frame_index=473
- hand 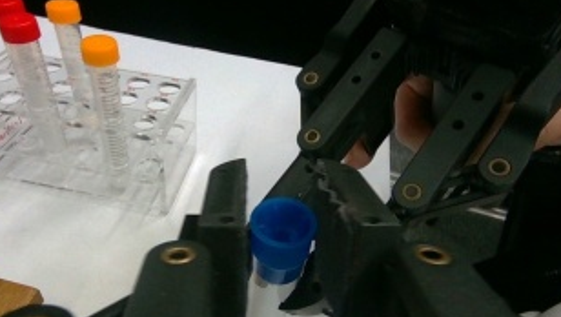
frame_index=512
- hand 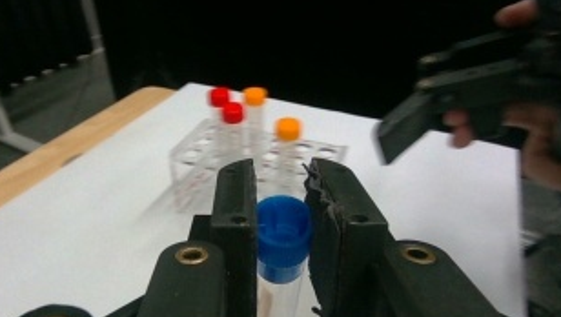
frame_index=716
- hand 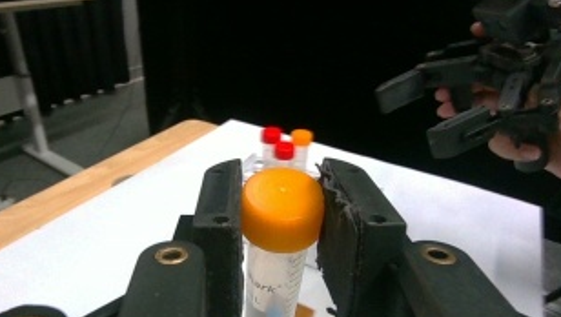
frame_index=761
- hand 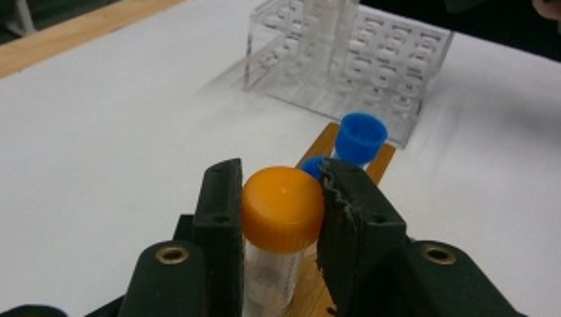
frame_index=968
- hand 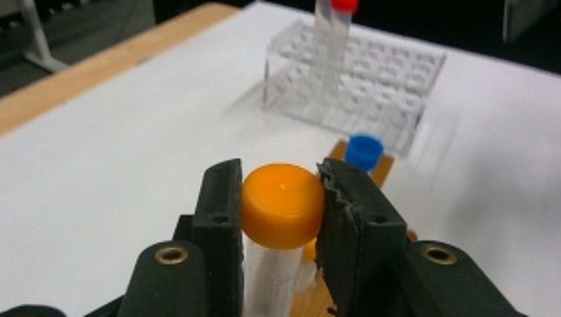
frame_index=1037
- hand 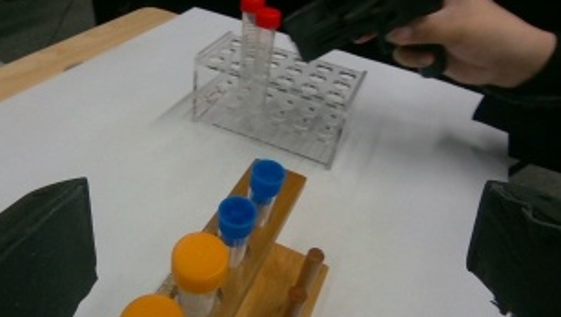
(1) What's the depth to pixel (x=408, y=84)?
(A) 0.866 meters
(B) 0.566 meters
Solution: B
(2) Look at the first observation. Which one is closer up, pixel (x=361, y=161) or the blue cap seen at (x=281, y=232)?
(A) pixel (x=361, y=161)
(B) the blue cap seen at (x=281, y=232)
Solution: B
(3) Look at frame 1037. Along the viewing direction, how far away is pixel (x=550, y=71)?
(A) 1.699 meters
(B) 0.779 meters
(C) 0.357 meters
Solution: C
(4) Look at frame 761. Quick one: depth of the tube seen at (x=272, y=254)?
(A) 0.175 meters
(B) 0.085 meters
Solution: B
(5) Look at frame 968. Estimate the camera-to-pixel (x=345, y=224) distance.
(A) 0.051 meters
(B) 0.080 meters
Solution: B
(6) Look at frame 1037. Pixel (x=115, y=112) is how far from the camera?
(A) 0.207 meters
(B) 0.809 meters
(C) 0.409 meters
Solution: C
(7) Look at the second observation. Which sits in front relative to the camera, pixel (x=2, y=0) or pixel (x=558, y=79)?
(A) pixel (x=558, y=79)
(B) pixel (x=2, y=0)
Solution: A
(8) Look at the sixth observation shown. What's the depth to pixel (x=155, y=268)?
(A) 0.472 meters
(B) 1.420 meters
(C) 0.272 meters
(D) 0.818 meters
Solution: C
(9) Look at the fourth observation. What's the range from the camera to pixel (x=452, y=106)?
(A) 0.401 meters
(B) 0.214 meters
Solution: A
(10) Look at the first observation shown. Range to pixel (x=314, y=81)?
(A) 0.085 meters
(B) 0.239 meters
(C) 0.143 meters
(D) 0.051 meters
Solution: C
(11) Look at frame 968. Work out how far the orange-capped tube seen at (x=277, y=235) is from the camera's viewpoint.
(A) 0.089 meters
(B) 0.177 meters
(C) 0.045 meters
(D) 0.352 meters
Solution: A
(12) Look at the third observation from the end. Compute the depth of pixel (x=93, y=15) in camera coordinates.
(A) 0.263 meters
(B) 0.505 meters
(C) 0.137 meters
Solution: B
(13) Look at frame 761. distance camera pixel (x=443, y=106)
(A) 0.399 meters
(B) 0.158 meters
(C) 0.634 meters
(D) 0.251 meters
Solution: A
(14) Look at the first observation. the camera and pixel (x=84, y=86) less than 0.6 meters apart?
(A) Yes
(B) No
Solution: A
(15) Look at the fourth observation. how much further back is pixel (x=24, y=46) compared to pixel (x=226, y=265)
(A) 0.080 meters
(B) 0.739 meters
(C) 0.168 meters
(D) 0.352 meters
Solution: D
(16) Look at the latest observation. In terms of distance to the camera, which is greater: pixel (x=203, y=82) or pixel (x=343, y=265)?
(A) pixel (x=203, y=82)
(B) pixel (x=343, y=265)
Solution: A
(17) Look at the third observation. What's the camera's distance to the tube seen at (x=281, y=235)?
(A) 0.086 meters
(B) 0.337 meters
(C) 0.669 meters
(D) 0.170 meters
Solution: A
